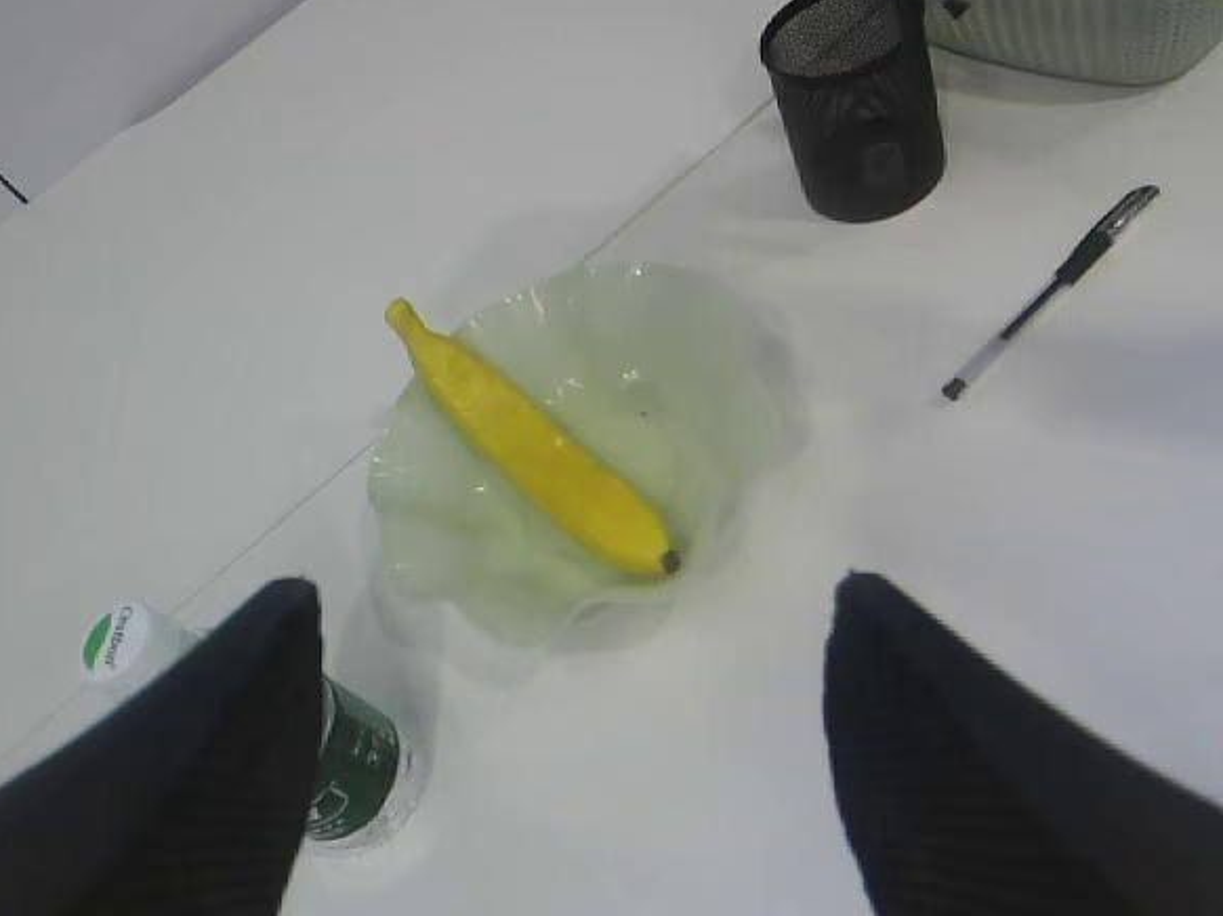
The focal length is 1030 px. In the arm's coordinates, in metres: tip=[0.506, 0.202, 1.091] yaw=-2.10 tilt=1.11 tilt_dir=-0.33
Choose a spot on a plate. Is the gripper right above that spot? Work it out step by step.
Plate: pixel (719, 381)
Going straight down, the gripper lands: below the picture
Gap right in the picture ≈ -0.035 m
Gap up in the picture ≈ 0.290 m
Picture right, in the arm's axes = (cos(yaw), sin(yaw)) = (cos(-2.10), sin(-2.10)) = (-0.505, -0.863)
Picture up, in the arm's axes = (-sin(yaw), cos(yaw)) = (0.863, -0.505)
Move = gap right × picture right + gap up × picture up = -0.035 × (-0.505, -0.863) + 0.290 × (0.863, -0.505) = (0.268, -0.116) m
Goal = tip + move = (0.506, 0.202) + (0.268, -0.116) = (0.774, 0.086) m
Distance to move = √(0.268² + (-0.116)²) = 0.292 m
Lined up (within 0.02 m)? 0.292 ≥ 0.02, so no
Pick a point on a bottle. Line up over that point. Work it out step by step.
Bottle: pixel (358, 759)
Going straight down, the gripper lands: below the picture
Gap right in the picture ≈ -0.202 m
Gap up in the picture ≈ 0.108 m
Picture right, in the arm's axes = (cos(yaw), sin(yaw)) = (cos(-2.10), sin(-2.10)) = (-0.505, -0.863)
Picture up, in the arm's axes = (-sin(yaw), cos(yaw)) = (0.863, -0.505)
Move = gap right × picture right + gap up × picture up = -0.202 × (-0.505, -0.863) + 0.108 × (0.863, -0.505) = (0.195, 0.120) m
Goal = tip + move = (0.506, 0.202) + (0.195, 0.120) = (0.701, 0.322) m
Distance to move = √(0.195² + 0.120²) = 0.229 m
Lined up to begin with (within 0.02 m)? 0.229 ≥ 0.02, so no
